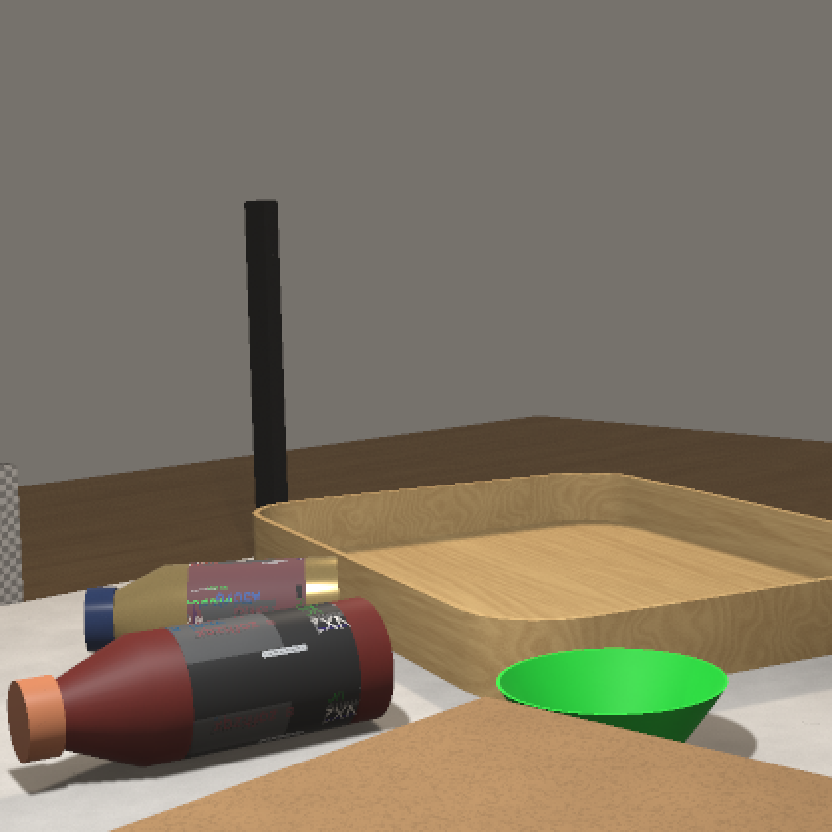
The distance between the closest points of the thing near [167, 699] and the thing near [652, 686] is 2 inches.
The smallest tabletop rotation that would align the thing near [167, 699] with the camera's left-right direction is 29 deg.
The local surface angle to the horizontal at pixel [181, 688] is 70 deg.
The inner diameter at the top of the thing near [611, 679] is 3 inches.
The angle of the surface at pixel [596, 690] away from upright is 37 deg.
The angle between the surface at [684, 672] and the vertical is 35 deg.
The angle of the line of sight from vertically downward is 84 deg.
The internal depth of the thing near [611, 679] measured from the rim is 1 inch.
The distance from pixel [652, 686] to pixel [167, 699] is 8 inches.
